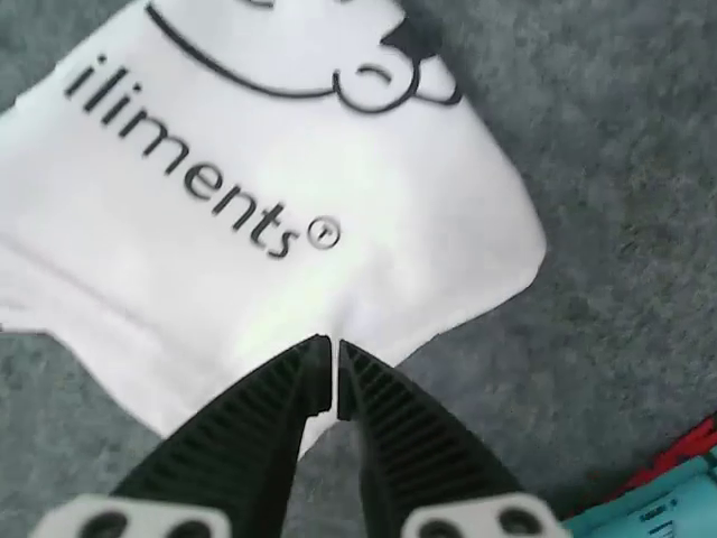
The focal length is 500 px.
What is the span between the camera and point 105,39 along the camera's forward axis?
170 millimetres

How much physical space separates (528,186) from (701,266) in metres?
0.08

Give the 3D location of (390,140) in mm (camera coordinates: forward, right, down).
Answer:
(183, 8, -47)

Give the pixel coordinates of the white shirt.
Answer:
(281,191)

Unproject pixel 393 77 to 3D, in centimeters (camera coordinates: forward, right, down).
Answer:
(17.8, 0.8, -6.7)

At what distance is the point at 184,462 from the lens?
0.282 feet

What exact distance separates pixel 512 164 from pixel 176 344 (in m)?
0.15

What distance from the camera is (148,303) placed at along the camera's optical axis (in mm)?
196

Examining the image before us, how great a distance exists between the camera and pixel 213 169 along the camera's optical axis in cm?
18.4

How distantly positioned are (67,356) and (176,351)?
0.151ft

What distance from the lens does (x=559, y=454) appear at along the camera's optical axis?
0.770 ft

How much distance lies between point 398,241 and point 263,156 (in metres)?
0.06

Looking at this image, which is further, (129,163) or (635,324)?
(635,324)

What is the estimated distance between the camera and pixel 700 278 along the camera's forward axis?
0.684 ft

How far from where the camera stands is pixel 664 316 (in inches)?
8.40

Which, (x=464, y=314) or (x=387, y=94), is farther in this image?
(x=464, y=314)

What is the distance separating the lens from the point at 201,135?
18.1cm
